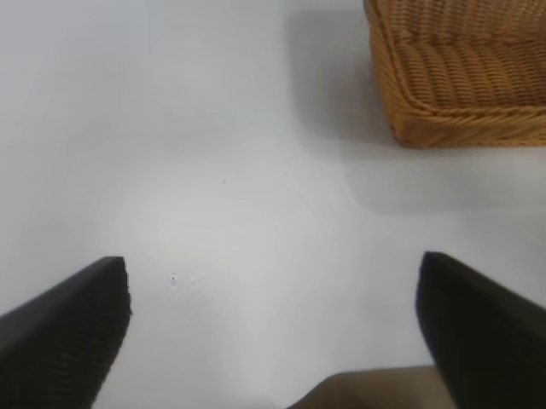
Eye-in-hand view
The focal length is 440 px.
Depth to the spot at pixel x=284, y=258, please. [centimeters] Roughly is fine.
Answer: 37 cm
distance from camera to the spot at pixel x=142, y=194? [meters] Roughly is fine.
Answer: 0.39 m
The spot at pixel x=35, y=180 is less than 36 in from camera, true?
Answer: yes
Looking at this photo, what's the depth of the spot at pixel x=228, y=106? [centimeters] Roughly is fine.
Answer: 44 cm
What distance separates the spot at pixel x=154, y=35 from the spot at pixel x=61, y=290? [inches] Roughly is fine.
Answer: 17 in
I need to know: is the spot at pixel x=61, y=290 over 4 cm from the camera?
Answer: yes
